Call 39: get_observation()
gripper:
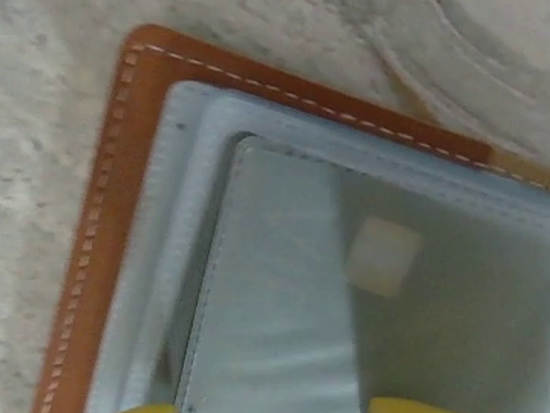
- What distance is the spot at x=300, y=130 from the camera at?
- 0.089 metres
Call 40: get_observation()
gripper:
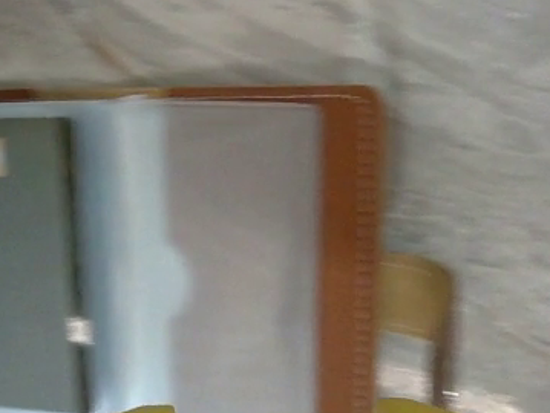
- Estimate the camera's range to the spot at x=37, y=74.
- 0.173 metres
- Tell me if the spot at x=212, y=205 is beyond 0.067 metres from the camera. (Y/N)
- Y
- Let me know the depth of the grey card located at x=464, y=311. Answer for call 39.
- 0.091 metres
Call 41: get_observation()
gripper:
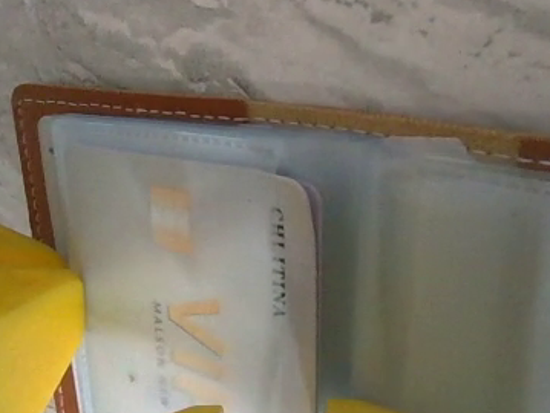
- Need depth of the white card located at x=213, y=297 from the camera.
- 0.102 metres
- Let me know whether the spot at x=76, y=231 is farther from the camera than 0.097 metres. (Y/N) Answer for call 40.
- Y
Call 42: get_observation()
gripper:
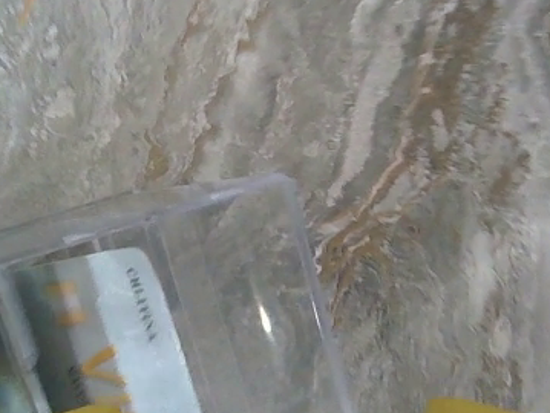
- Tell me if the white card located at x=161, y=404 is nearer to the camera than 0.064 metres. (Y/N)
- N
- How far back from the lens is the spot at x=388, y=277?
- 0.231 metres
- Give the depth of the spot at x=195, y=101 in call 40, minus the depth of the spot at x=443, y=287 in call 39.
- 0.069 metres
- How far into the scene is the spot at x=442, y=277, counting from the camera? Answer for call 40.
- 0.161 metres
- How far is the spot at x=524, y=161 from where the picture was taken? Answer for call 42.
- 0.259 metres
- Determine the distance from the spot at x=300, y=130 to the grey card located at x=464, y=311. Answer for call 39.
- 0.037 metres
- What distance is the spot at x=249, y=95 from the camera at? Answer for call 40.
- 0.159 metres
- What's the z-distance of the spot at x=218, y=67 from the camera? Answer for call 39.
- 0.094 metres
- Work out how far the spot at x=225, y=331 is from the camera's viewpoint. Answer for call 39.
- 0.099 metres
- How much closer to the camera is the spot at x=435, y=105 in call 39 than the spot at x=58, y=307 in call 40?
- 0.081 metres
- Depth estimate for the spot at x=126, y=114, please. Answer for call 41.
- 0.113 metres
